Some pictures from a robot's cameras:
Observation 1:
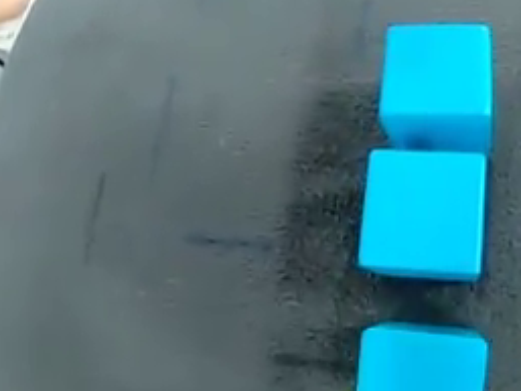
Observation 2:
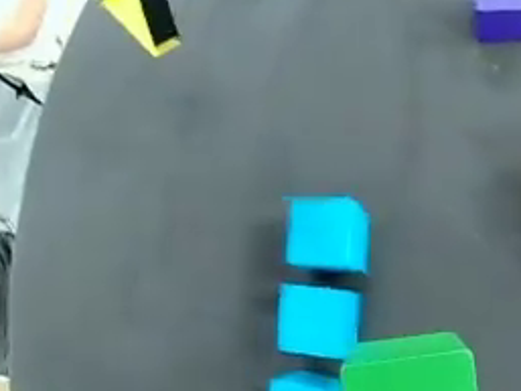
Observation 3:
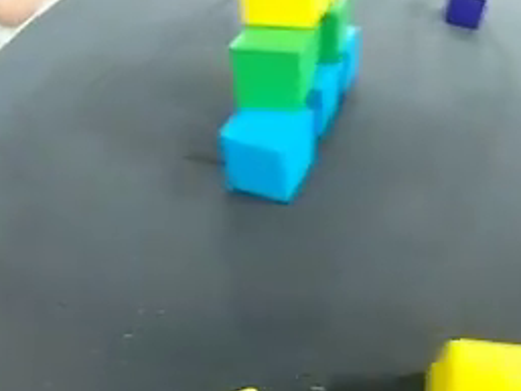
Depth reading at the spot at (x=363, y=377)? 13.3 cm
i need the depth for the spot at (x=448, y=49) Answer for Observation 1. 10.5 cm
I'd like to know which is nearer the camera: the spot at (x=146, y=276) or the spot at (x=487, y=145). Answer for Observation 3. The spot at (x=146, y=276)
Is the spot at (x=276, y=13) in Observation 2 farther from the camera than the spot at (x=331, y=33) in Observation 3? Yes
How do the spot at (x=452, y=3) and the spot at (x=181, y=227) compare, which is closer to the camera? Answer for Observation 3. The spot at (x=181, y=227)
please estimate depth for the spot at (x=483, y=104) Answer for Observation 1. 9.6 cm
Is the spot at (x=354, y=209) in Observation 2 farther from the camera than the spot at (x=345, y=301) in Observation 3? Yes
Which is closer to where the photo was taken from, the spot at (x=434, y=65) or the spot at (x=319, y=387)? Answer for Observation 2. The spot at (x=319, y=387)
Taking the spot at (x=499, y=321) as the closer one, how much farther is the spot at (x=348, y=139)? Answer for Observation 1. 3.7 cm
